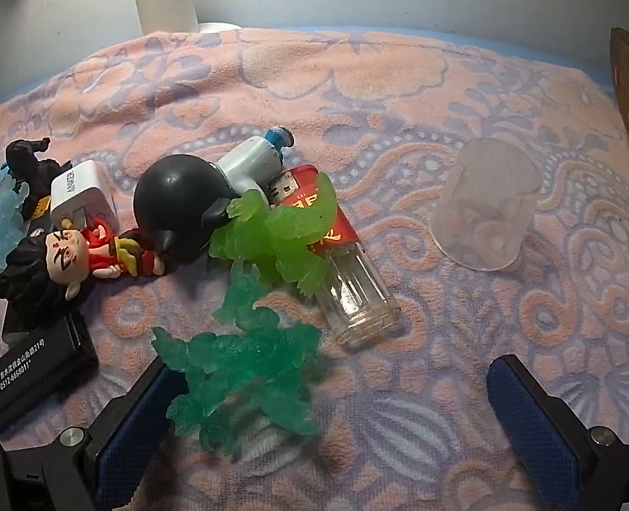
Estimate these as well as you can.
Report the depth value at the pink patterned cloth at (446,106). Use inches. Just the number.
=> 7.5
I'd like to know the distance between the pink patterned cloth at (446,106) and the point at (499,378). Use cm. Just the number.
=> 16.1
